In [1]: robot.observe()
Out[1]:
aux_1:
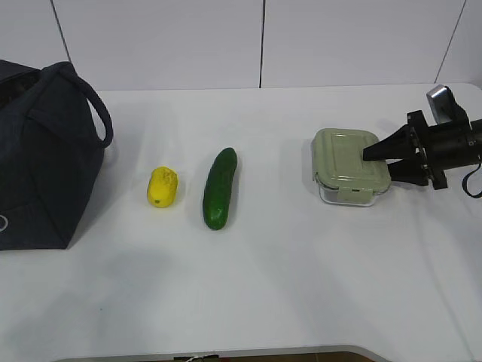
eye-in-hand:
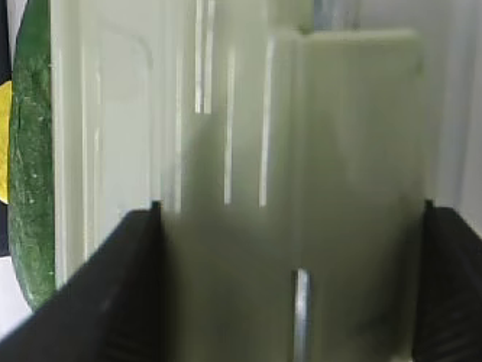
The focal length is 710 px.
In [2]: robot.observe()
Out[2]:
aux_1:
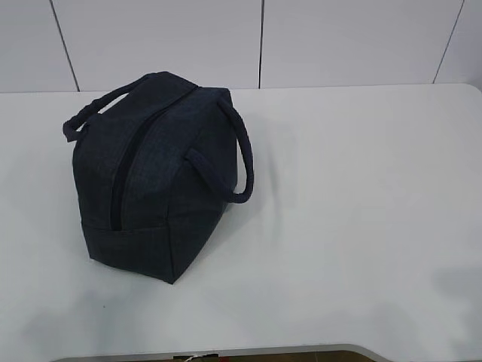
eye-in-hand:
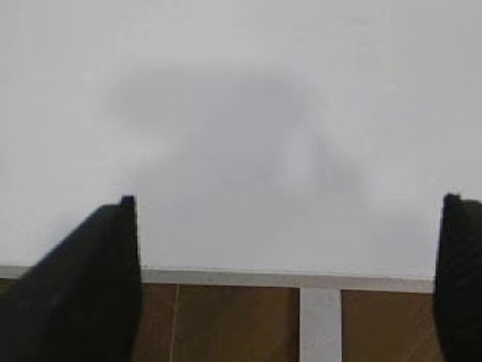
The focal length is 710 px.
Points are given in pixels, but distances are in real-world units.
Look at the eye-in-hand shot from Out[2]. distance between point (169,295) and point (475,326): 1130 millimetres
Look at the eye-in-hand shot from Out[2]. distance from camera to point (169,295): 1211 millimetres
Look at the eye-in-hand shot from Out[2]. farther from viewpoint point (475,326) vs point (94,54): point (94,54)
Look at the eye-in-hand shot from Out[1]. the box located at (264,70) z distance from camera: 91 millimetres
